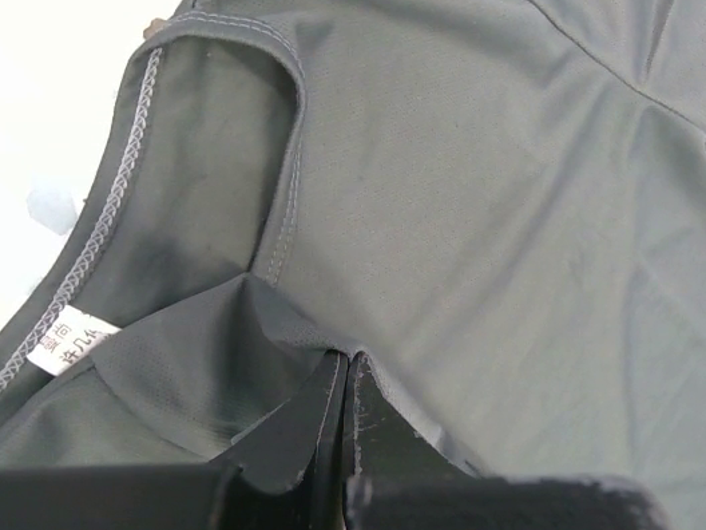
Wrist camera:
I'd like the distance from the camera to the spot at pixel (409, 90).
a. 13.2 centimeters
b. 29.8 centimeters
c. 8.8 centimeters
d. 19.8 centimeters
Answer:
d
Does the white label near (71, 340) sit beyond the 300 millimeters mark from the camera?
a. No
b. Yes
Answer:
a
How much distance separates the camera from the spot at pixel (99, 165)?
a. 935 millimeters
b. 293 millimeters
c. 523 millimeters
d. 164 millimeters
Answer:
d
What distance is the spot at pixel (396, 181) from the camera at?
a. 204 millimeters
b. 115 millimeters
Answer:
a
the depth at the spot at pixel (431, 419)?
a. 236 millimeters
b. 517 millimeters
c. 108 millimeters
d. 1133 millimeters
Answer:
a
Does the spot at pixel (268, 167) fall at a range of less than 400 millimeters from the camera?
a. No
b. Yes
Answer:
b
